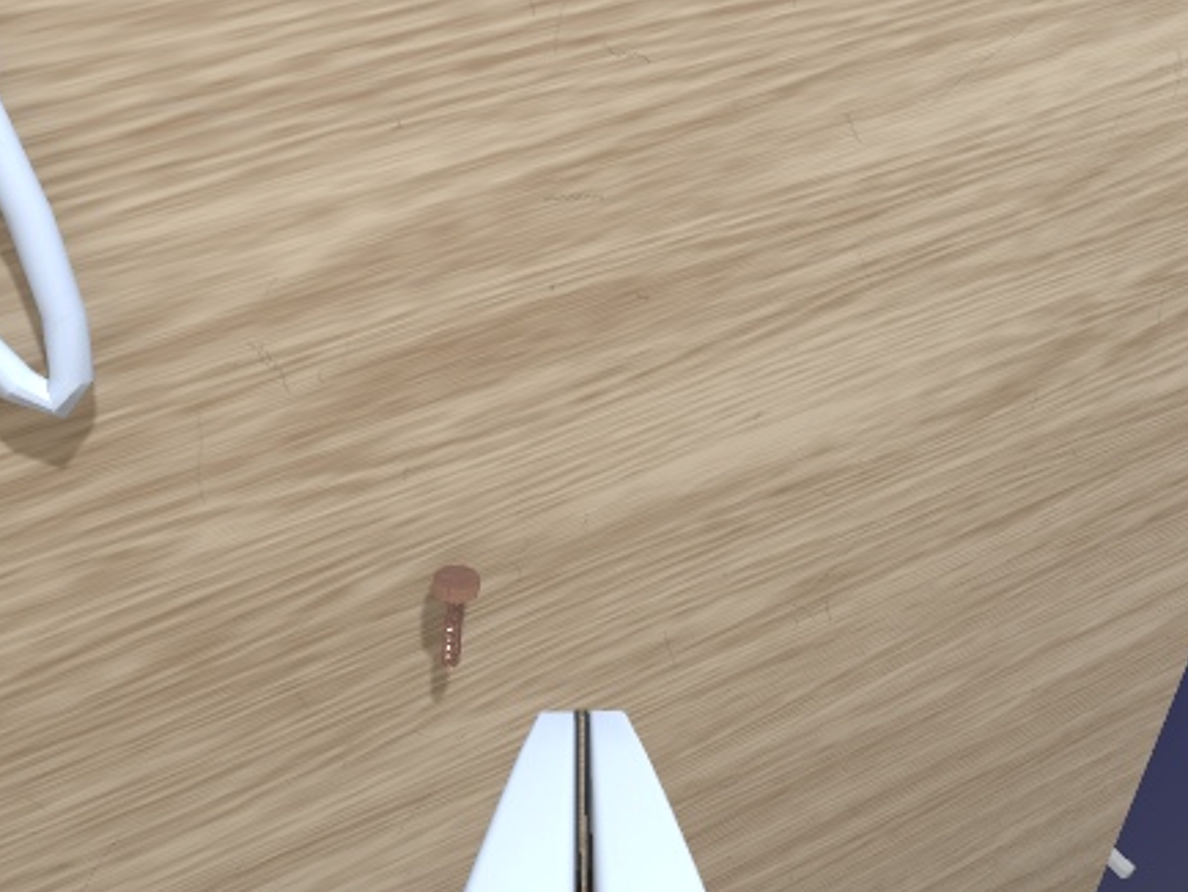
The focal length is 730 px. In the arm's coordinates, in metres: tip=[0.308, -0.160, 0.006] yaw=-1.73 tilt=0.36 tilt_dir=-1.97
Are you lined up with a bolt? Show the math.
Bolt: at (454, 591)
Going straight down, the gripper lands at: (512, 585)
Error right in the image ≈ -0.015 m
Error up in the image ≈ 0.009 m
Image right, in the arm's axes = (cos(yaw), sin(yaw)) = (cos(-1.73), sin(-1.73)) = (-0.159, -0.987)
Image up, in the arm's axes = (-sin(yaw), cos(yaw)) = (0.987, -0.159)
Move = error right · image right + error up · image up = -0.015 · (-0.159, -0.987) + 0.009 · (0.987, -0.159) = (0.011, 0.013) m
New position = tip + move = (0.308, -0.160) + (0.011, 0.013) = (0.319, -0.147) m
Distance to move = √(0.011² + 0.013²) = 0.017 m
Lined up (within 0.02 m)? 0.017 < 0.02, so yes
